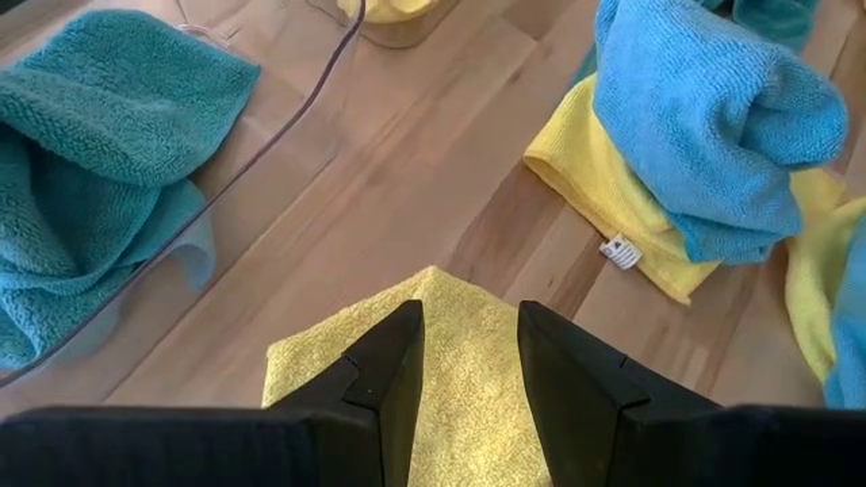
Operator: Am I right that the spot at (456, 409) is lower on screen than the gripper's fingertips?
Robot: Yes.
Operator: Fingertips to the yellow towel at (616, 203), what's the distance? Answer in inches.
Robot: The yellow towel at (616, 203) is 8.5in away.
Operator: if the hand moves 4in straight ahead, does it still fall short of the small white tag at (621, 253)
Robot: yes
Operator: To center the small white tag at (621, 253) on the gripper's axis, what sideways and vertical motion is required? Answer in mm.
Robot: Shift 110mm right and 46mm down.
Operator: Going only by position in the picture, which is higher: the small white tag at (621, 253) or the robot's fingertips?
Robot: In the picture, the small white tag at (621, 253) appears higher than the robot's fingertips.
